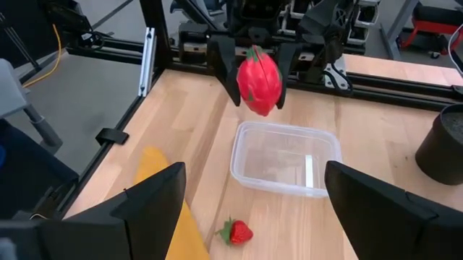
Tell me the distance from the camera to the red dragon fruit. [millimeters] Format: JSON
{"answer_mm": 232}
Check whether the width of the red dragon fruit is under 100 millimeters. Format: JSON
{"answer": true}
